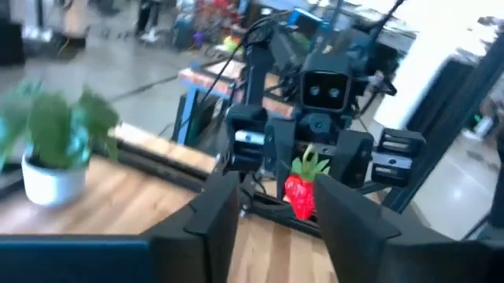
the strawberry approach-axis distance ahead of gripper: 7.6 cm.
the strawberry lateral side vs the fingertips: Right.
